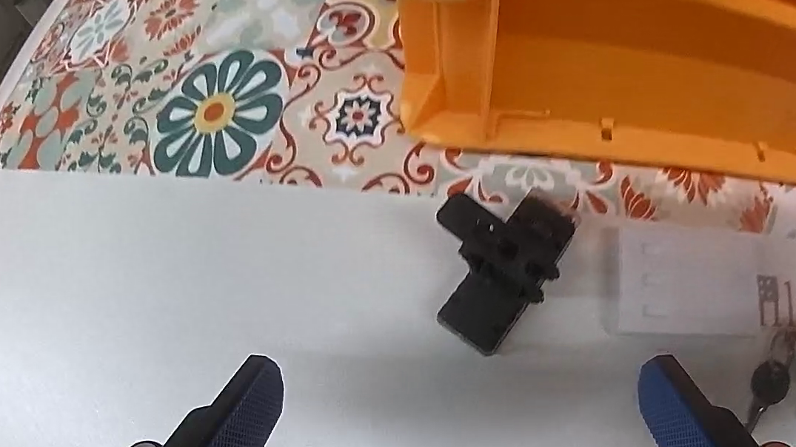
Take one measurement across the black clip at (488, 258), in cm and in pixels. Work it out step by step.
True size ≈ 6.6 cm
Edges: (443, 325), (532, 194)
Size in pixels = √((532 - 443)² + (325 - 194)²) = 158 px
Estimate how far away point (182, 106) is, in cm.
23.9
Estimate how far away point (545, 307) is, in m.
0.20
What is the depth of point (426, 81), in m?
0.22
